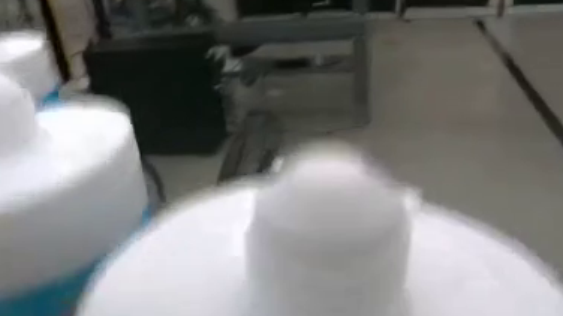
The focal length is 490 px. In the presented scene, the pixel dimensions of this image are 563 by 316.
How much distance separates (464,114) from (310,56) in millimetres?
910

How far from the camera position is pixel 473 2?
4.456 metres

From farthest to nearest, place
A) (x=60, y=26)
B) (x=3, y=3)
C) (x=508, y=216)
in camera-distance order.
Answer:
(x=3, y=3) → (x=60, y=26) → (x=508, y=216)

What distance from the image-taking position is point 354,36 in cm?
248.7

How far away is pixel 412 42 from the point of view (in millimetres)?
3870

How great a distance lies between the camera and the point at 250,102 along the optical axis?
2981 mm

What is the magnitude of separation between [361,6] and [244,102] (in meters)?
0.908

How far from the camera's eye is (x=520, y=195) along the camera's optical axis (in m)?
1.961

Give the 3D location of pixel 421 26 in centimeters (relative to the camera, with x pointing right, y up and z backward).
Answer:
(118.8, 112.8, -428.1)

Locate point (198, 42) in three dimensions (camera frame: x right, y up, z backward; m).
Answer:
(-0.387, 0.530, -2.227)

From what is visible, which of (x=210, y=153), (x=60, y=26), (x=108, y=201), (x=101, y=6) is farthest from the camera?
(x=60, y=26)

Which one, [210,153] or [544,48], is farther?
[544,48]

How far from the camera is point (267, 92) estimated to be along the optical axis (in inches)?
123.62

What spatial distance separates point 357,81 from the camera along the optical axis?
2.608 metres

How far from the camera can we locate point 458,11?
4.497m

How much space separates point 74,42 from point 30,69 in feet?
13.516

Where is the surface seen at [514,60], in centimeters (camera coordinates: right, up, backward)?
(153.0, 64.2, -333.3)

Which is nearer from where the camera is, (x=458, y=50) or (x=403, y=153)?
(x=403, y=153)

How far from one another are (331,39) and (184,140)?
0.908 meters

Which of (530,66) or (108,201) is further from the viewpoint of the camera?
(530,66)

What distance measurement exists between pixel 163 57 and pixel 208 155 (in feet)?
1.729

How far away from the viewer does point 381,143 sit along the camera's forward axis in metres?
2.441

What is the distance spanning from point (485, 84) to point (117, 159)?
3.206m
